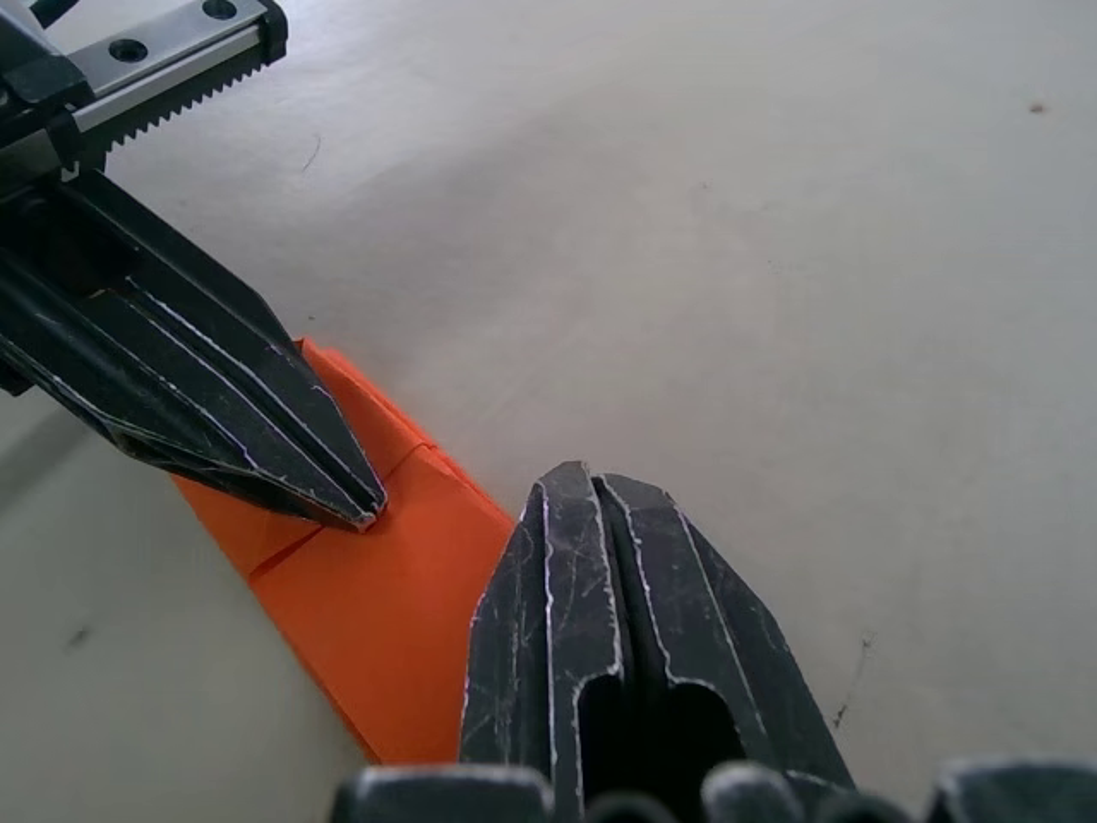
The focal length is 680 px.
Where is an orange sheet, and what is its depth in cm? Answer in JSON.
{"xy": [371, 607], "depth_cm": 10.1}
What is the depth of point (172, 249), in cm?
11.8
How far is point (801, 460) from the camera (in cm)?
12.0
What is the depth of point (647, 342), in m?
0.140
